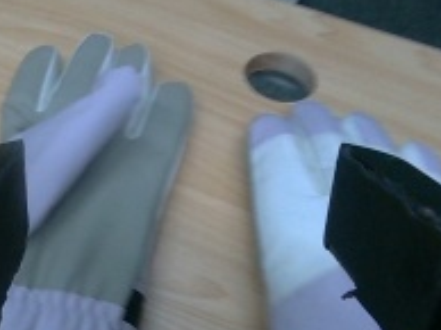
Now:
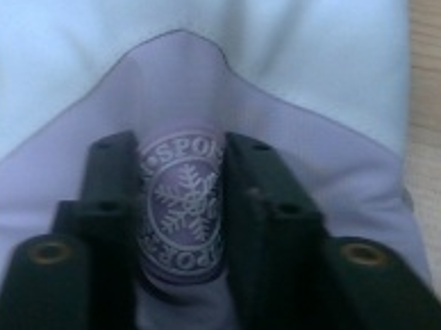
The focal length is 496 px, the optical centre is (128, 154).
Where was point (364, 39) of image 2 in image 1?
out of view
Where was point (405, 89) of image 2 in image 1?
out of view
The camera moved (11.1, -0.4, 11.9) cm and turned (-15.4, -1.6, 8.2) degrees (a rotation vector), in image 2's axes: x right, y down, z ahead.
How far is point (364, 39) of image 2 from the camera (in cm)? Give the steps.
Same point in image 1: out of view, so can't triangulate
Estimated depth ≈ 10.6 cm
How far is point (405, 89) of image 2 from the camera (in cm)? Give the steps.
Same point in image 1: out of view, so can't triangulate
Estimated depth ≈ 10.8 cm
